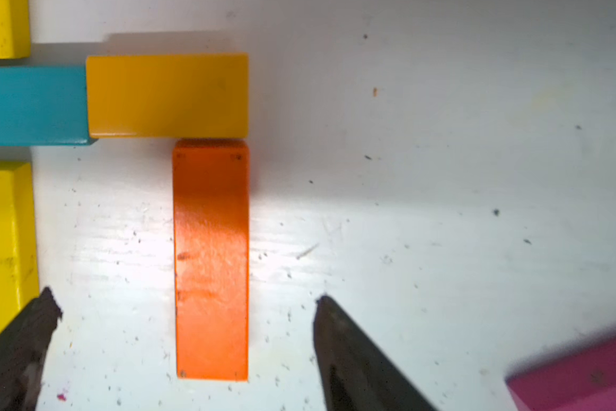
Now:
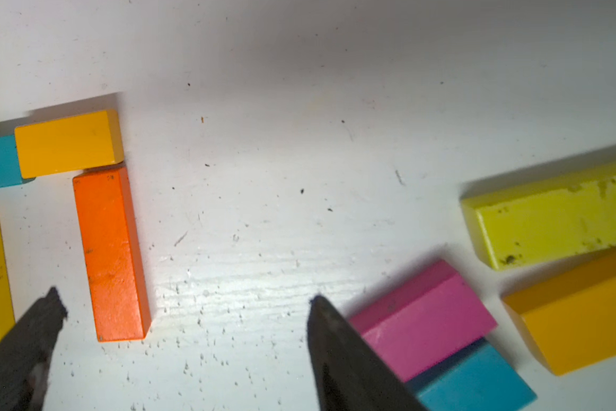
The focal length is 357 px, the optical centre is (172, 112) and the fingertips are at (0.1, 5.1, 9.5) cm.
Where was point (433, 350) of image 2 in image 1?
out of view
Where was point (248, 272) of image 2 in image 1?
[394, 306]
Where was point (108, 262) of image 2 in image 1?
[209, 274]
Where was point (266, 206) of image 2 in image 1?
[441, 224]
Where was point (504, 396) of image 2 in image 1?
out of view
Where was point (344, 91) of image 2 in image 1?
[593, 85]
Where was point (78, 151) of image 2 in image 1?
[190, 108]
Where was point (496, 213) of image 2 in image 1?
out of view
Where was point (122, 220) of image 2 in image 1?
[240, 219]
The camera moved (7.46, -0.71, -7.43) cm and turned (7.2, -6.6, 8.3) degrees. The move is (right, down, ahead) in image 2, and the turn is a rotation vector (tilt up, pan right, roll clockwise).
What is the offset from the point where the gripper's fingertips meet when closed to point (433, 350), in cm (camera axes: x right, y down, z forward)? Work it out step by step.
Match in image 1: out of view, so can't triangulate
Depth by eye ~ 17.0 cm
Right of the camera ~ 12.5 cm
Down from the camera ~ 10.6 cm
Offset = (right, down, depth) - fingertips = (12.5, 10.6, 17.0) - (0.1, 5.1, 9.5) = (12.4, 5.5, 7.5) cm
Would closing now pinch that exact spot? no
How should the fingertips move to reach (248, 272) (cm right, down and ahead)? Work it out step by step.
Match in image 1: (394, 306)
Lens distortion: small
Corrected for the turn = (394, 306) rotated by (-7.2, 6.6, -8.3) degrees = (512, 346)
Shift in x = 512 - 248 = 264 px
Pixels from centre = 512 - 172 = 340 px
Depth = (focal length * move right - pixels from centre * move ahead) / shift = (357 * 7.46 - 340 * (-7.43)) / 264 = (2663.22 - (-2526.2)) / 264 = 5189.42 / 264 = 19.7 cm
Right of the camera ~ 4.2 cm
Down from the camera ~ 8.2 cm
Offset = (right, down, depth) - fingertips = (4.2, 8.2, 19.7) - (0.1, 5.1, 9.5) = (4.1, 3.1, 10.2) cm
Would closing now pinch that exact spot? no
